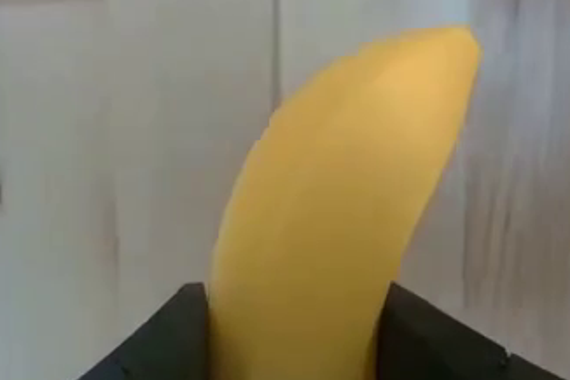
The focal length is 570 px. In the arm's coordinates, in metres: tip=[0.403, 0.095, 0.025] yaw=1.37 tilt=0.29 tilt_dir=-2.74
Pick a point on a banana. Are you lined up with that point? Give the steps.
Banana: at (296, 291)
Where the gripper would land: (289, 302)
Offset right in the image ≈ 0.003 m
Offset up in the image ≈ 0.008 m
Image right, in the arm's axes = (cos(yaw), sin(yaw)) = (cos(1.37), sin(1.37)) = (0.199, 0.980)
Image up, in the arm's axes = (-sin(yaw), cos(yaw)) = (-0.980, 0.199)
Move = offset right × image right + offset up × image up = 0.003 × (0.199, 0.980) + 0.008 × (-0.980, 0.199) = (-0.007, 0.005) m
New position = tip + move = (0.403, 0.095) + (-0.007, 0.005) = (0.396, 0.100) m
Distance to move = √((-0.007)² + 0.005²) = 0.009 m
Lined up (within 0.02 m)? 0.009 < 0.02, so yes
